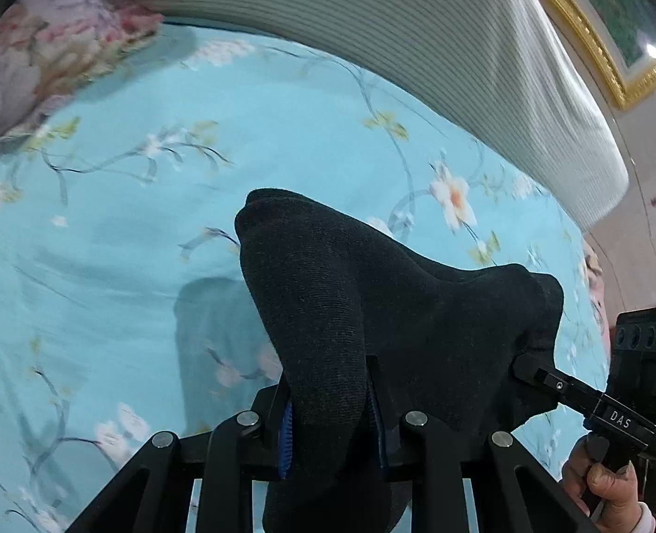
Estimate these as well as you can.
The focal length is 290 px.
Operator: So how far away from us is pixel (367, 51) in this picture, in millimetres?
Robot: ~333 millimetres
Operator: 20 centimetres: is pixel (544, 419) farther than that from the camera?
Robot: yes
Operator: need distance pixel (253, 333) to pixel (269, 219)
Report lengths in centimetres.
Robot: ~10.7 centimetres
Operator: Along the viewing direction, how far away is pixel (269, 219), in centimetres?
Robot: ~12.6 centimetres
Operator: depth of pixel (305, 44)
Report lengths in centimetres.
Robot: ~32.8 centimetres
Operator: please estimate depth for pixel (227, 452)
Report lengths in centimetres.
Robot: ~5.9 centimetres
